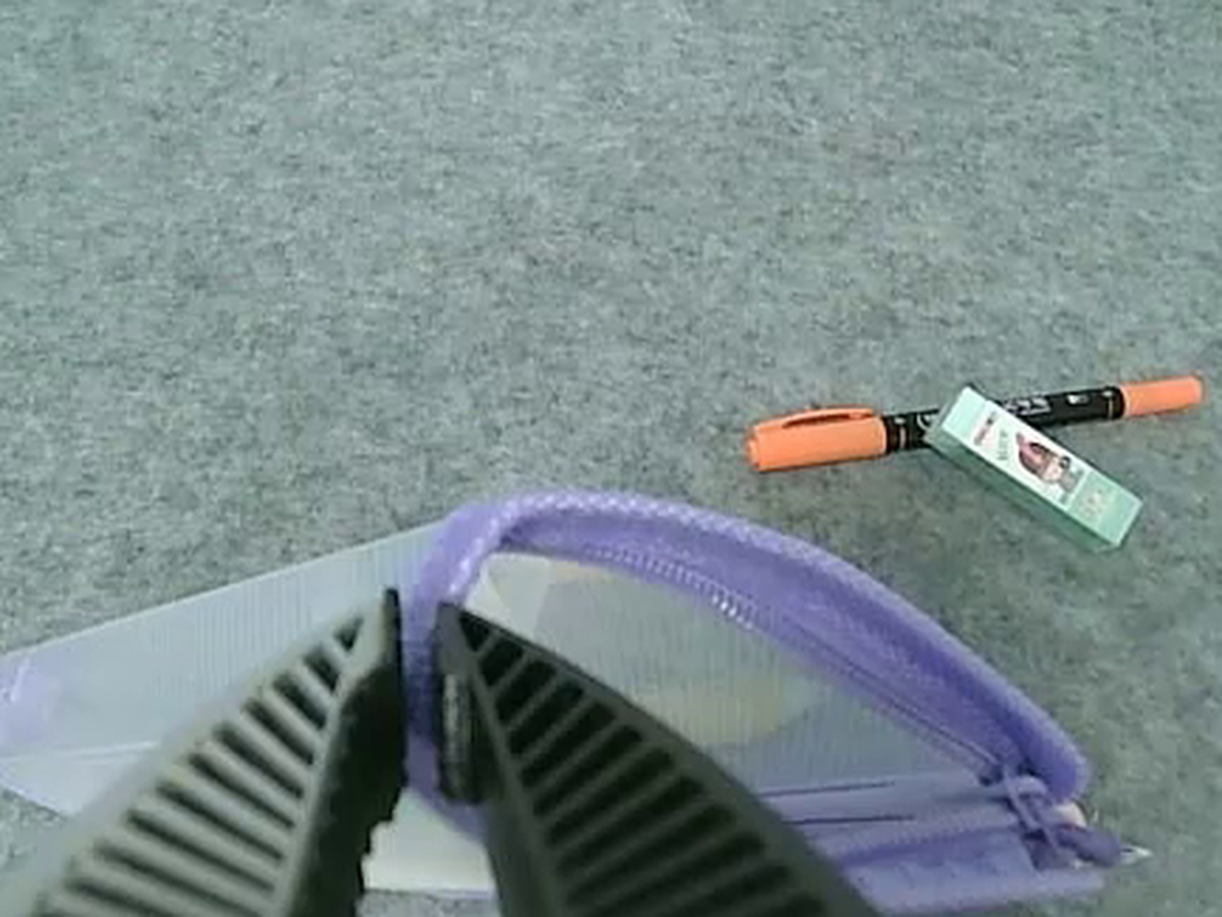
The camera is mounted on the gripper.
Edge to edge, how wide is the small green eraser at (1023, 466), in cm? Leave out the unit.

1.7

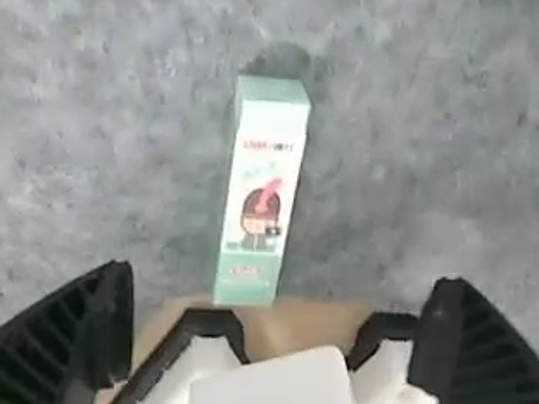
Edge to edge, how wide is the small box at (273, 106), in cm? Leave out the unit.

1.6

